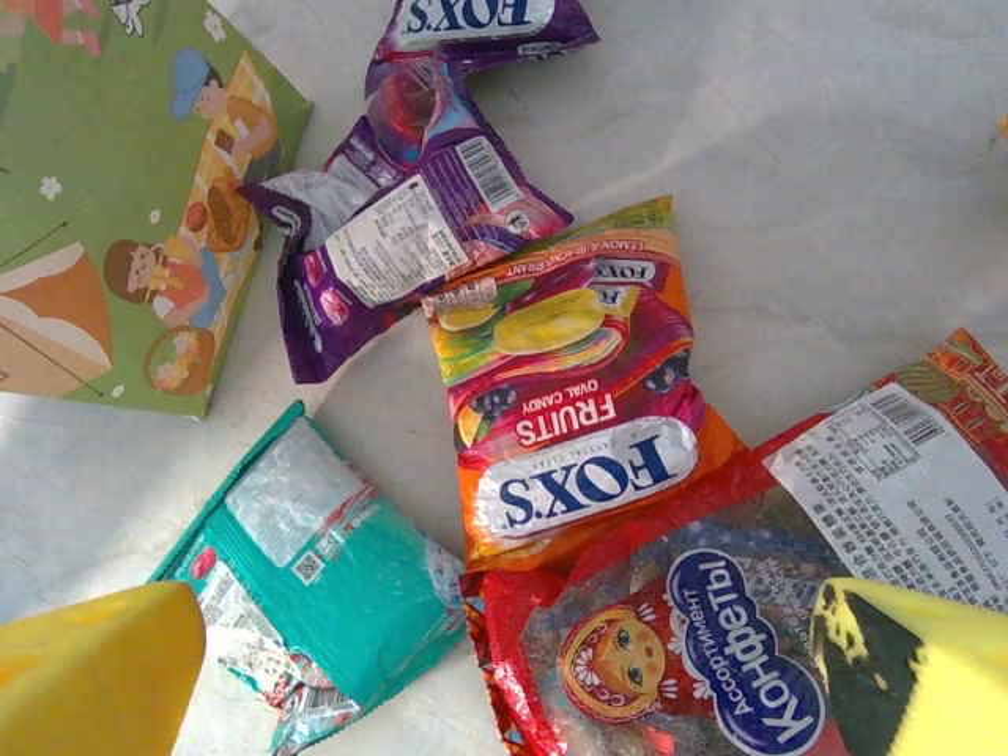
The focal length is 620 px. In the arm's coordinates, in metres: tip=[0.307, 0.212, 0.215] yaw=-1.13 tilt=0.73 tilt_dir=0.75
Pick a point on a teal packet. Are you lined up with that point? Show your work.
Teal packet: pixel (331, 602)
Spot straight below the gripper: (613, 558)
Error right in the picture ≈ -0.128 m
Error up in the picture ≈ -0.020 m
Picture right, in the arm's axes = (cos(yaw), sin(yaw)) = (cos(-1.13), sin(-1.13)) = (0.427, -0.904)
Picture up, in the arm's axes = (-sin(yaw), cos(yaw)) = (0.904, 0.427)
Move = error right × picture right + error up × picture up = -0.128 × (0.427, -0.904) + (-0.020) × (0.904, 0.427) = (-0.073, 0.107) m
New position = tip + move = (0.307, 0.212) + (-0.073, 0.107) = (0.234, 0.319) m
Distance to move = √((-0.073)² + 0.107²) = 0.130 m
Lined up (within 0.02 m)? 0.130 ≥ 0.02, so no
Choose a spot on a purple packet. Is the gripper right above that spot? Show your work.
Purple packet: pixel (421, 197)
Spot straight below the gripper: (613, 558)
Error right in the picture ≈ -0.080 m
Error up in the picture ≈ 0.164 m
Picture right, in the arm's axes = (cos(yaw), sin(yaw)) = (cos(-1.13), sin(-1.13)) = (0.427, -0.904)
Picture up, in the arm's axes = (-sin(yaw), cos(yaw)) = (0.904, 0.427)
Move = error right × picture right + error up × picture up = -0.080 × (0.427, -0.904) + 0.164 × (0.904, 0.427) = (0.114, 0.142) m
New position = tip + move = (0.307, 0.212) + (0.114, 0.142) = (0.421, 0.354) m
Distance to move = √(0.114² + 0.142²) = 0.182 m
Lined up (within 0.02 m)? 0.182 ≥ 0.02, so no
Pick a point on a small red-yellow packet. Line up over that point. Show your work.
Small red-yellow packet: pixel (583, 418)
Spot straight below the gripper: (613, 558)
Error right in the picture ≈ -0.009 m
Error up in the picture ≈ 0.056 m
Picture right, in the arm's axes = (cos(yaw), sin(yaw)) = (cos(-1.13), sin(-1.13)) = (0.427, -0.904)
Picture up, in the arm's axes = (-sin(yaw), cos(yaw)) = (0.904, 0.427)
Move = error right × picture right + error up × picture up = -0.009 × (0.427, -0.904) + 0.056 × (0.904, 0.427) = (0.047, 0.032) m
New position = tip + move = (0.307, 0.212) + (0.047, 0.032) = (0.354, 0.244) m
Distance to move = √(0.047² + 0.032²) = 0.057 m
Lined up to begin with (within 0.02 m)? 0.057 ≥ 0.02, so no
